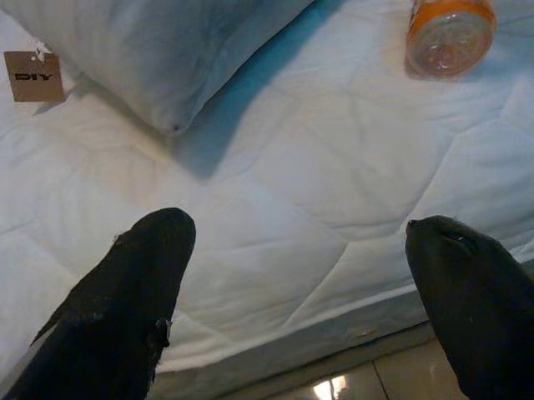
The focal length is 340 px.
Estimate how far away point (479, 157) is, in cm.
24.9
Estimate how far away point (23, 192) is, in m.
0.269
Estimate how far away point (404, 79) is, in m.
0.270
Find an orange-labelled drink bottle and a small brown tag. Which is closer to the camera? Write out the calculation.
Orange-labelled drink bottle: pixel (449, 37), depth ≈ 23.6 cm
Small brown tag: pixel (34, 78), depth ≈ 31.4 cm
Compare the depths: 23.6 < 31.4
Answer: orange-labelled drink bottle
